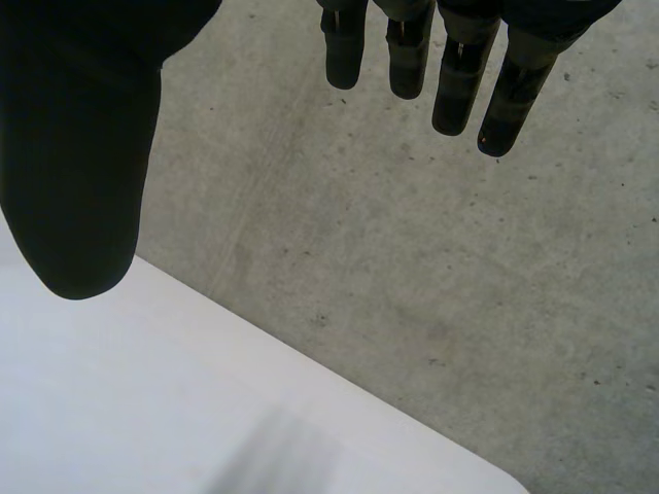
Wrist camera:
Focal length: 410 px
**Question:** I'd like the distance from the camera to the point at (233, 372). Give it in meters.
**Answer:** 0.58 m.

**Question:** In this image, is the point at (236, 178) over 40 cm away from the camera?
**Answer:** Yes.

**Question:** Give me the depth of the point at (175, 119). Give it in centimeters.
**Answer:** 74 cm.

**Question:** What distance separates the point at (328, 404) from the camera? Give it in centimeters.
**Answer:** 63 cm.

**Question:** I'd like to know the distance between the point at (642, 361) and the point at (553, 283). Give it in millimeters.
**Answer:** 175 mm.

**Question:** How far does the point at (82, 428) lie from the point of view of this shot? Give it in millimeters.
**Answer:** 394 mm.

